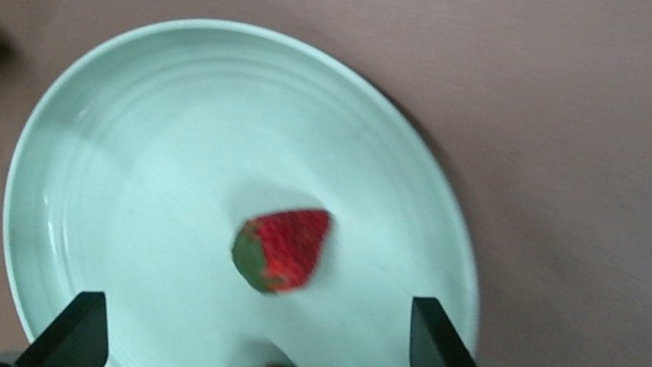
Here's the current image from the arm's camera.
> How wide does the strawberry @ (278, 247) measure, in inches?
Somewhere near 1.3 in.
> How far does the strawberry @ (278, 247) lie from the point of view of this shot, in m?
Depth: 0.184 m.
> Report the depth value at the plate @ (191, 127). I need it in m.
The depth is 0.215 m.
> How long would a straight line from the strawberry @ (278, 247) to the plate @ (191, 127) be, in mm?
Roughly 64 mm.
